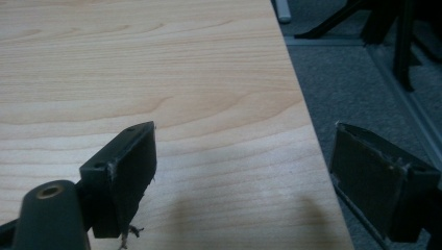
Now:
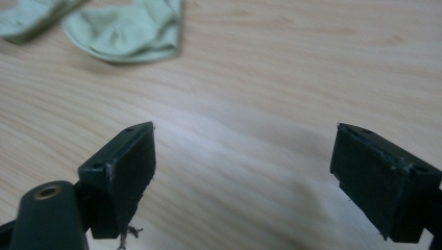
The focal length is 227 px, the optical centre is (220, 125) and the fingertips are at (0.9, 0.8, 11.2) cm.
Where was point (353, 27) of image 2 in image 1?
[130, 23]
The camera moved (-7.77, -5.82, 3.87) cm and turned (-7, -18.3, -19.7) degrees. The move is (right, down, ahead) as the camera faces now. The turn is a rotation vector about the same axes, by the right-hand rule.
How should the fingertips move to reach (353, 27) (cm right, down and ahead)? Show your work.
Match in image 1: (130, 23)
Lens distortion: small
Without the rotation = (130, 23) rotated by (7, 18.3, 19.7) degrees = (246, -19)
Disparity in x = 246 - 353 = -107 px
Pixels from centre = 246 - 220 = 26 px
Depth = (focal length * move right - pixels from centre * move ahead) / disparity = (227 * (-7.77) - 26 * 3.87) / (-107) = (-1763.79 - 100.62) / (-107) = -1864.41 / (-107) = 17.4 cm
Right of the camera ≈ 10.4 cm
Down from the camera ≈ -7.6 cm
Offset = (right, down, depth) - fingertips = (10.4, -7.6, 17.4) - (0.9, 0.8, 11.2) = (9.5, -8.4, 6.2) cm
Between the fingers? no
